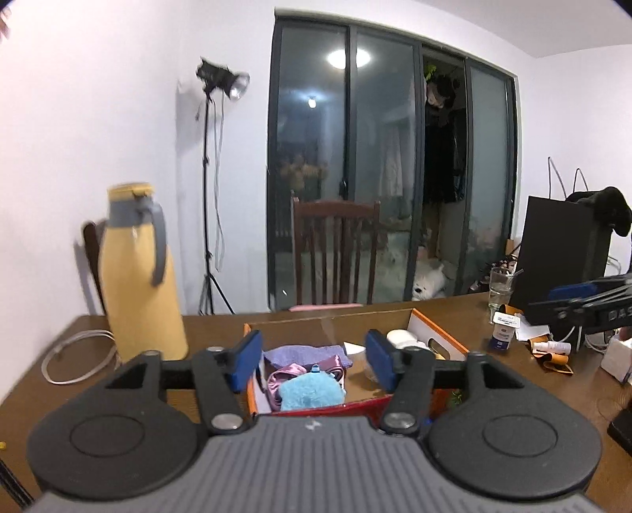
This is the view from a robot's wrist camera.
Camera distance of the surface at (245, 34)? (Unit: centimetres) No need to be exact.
153 centimetres
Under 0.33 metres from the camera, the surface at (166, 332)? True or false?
false
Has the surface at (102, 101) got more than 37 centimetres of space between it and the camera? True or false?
true
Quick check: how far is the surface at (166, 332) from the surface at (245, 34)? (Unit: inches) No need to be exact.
80 inches
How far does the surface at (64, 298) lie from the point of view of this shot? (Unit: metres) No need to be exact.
0.54 metres
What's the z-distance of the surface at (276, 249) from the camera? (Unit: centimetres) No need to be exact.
213 centimetres
